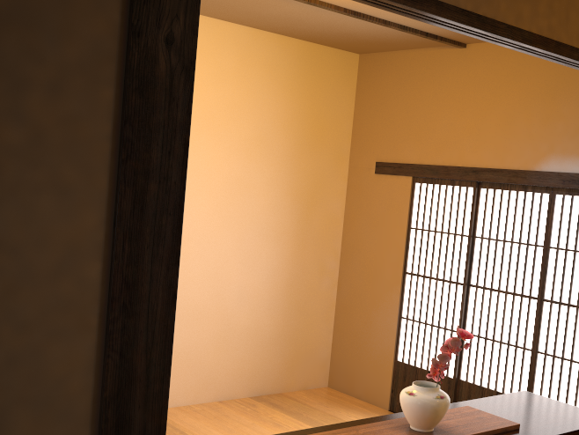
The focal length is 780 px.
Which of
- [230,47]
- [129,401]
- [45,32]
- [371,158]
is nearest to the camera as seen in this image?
[45,32]

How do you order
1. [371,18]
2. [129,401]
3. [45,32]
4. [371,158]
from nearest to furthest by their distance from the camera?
[45,32] → [129,401] → [371,18] → [371,158]

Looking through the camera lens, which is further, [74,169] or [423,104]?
[423,104]

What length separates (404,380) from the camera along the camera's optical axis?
648 centimetres

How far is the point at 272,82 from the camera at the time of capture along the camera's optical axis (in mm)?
6502

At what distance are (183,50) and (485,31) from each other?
119 centimetres

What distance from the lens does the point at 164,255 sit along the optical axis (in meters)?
1.98

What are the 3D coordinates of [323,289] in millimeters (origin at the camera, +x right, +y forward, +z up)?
(309, 7065, -653)

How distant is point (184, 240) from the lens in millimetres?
6123

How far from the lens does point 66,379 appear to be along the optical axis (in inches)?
73.4

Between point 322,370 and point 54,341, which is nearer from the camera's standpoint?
point 54,341

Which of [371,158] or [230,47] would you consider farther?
[371,158]

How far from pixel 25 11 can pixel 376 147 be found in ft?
17.3

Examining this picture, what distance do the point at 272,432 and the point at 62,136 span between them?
4354 mm

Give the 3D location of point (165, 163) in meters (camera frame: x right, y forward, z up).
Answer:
(-0.31, 1.96, 0.13)

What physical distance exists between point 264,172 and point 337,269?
1.24m

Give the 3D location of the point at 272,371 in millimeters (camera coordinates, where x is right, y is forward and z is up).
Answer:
(-149, 6785, -1341)

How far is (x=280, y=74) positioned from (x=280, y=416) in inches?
110

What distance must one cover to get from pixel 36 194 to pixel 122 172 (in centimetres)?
21

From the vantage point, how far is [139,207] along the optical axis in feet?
6.31

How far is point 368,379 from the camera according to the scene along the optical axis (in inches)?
268

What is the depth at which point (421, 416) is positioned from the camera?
9.24ft

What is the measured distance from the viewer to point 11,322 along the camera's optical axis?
1.77 metres
